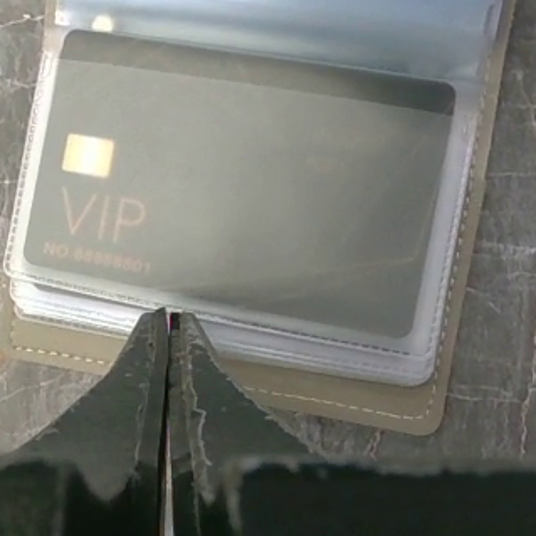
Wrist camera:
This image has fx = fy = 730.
How wide must the gripper open to fit around the dark card? -> 5 cm
Need the dark card's length. -> 9 cm
In this picture, how far from the camera is the card holder seen at (256, 140)? -> 15 cm
How far does the card holder seen at (256, 140) sit from the dark card seen at (236, 183)? -> 1 cm
